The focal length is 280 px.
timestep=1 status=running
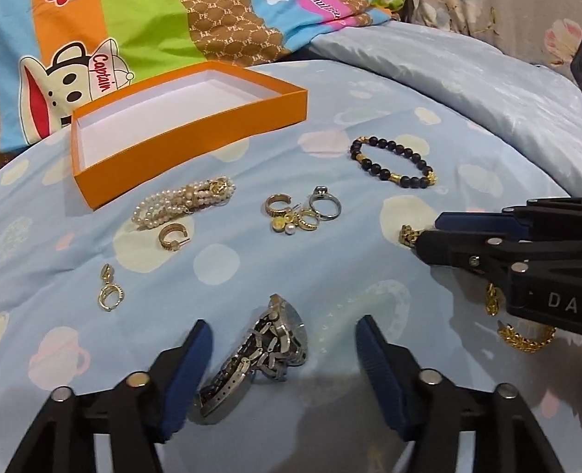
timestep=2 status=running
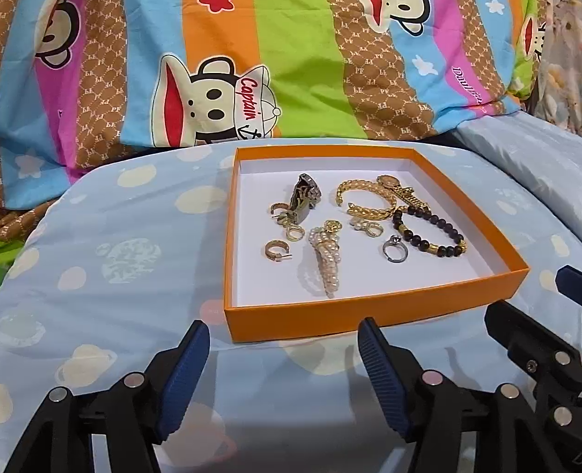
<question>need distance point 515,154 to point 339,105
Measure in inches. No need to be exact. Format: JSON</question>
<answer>{"answer_in": 13}</answer>
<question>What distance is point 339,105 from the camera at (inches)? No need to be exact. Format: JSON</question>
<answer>{"answer_in": 18}</answer>
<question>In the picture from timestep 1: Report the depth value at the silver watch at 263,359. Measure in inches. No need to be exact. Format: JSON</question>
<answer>{"answer_in": 4}</answer>
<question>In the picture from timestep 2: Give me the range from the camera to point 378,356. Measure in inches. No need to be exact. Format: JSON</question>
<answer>{"answer_in": 4}</answer>
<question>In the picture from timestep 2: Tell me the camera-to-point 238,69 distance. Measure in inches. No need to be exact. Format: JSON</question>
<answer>{"answer_in": 16}</answer>
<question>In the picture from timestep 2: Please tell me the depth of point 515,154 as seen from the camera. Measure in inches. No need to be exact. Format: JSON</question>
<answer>{"answer_in": 13}</answer>
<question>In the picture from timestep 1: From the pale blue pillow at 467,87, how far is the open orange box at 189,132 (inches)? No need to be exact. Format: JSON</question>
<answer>{"answer_in": 15}</answer>
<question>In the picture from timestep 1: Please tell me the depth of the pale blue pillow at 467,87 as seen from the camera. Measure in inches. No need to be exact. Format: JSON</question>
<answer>{"answer_in": 12}</answer>
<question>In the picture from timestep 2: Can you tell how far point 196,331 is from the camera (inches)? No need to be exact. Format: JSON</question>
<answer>{"answer_in": 4}</answer>
